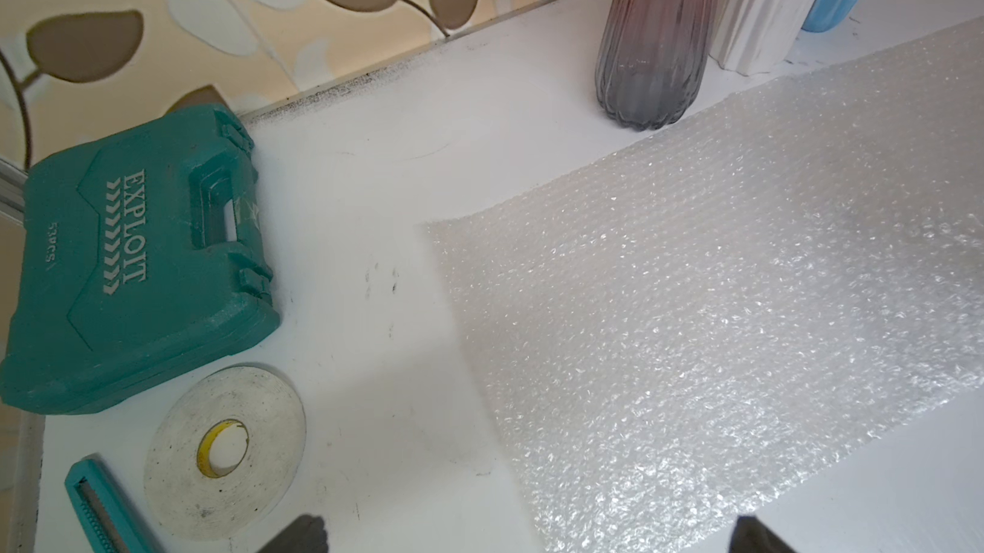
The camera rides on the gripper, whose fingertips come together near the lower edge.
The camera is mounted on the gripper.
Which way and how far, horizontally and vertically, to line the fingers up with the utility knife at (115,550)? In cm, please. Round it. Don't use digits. thirty centimetres to the left, then nineteen centimetres down
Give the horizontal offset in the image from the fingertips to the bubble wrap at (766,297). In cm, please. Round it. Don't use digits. twenty centimetres to the right
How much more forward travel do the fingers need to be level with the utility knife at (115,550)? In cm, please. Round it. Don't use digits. thirteen centimetres
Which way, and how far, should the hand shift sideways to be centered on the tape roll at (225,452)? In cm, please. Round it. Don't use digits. twenty-four centimetres to the left
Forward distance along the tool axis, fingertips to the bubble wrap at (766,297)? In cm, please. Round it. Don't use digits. twenty-four centimetres
